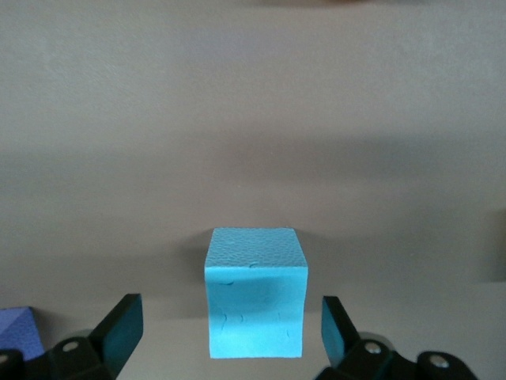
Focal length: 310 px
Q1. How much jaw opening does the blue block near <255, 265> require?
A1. The blue block near <255, 265> is roughly 5.6 cm across.

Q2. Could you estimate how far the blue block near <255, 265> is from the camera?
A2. The blue block near <255, 265> sits 17.6 cm from the camera.

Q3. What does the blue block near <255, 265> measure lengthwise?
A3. From one end to the other, the blue block near <255, 265> is roughly 8.3 cm.

